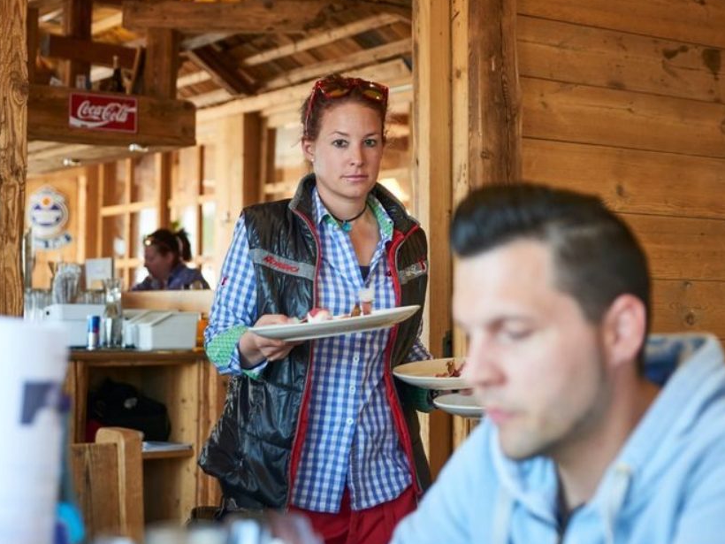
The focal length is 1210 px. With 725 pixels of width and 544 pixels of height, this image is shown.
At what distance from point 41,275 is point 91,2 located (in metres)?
4.97

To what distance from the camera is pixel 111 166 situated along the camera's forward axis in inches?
519

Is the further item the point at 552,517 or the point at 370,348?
the point at 370,348

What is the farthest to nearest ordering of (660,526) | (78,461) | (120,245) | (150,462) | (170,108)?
(120,245), (170,108), (150,462), (78,461), (660,526)

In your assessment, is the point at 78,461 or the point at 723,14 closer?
the point at 78,461

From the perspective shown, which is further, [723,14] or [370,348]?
[723,14]

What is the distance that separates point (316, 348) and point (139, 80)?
6256mm

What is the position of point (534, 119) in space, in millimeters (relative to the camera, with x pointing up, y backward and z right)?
(490, -3890, 554)

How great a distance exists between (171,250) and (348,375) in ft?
18.9

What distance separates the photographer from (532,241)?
1.34 meters

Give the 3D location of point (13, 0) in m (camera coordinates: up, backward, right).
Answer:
(0.79, -3.54, -1.02)

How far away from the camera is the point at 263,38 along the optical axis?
1001 centimetres

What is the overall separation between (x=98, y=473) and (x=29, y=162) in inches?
380

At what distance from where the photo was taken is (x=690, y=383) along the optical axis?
4.35 feet

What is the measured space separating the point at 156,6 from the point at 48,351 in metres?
7.23

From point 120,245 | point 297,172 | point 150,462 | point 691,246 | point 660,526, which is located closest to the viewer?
point 660,526

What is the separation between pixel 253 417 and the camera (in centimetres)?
263

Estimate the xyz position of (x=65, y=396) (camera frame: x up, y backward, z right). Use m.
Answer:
(-0.12, -1.14, -0.28)

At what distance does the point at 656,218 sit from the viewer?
13.7 feet

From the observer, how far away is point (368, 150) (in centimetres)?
271

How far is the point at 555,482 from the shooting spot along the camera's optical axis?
1471mm

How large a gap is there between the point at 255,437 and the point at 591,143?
188 centimetres

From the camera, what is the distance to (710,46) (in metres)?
4.33
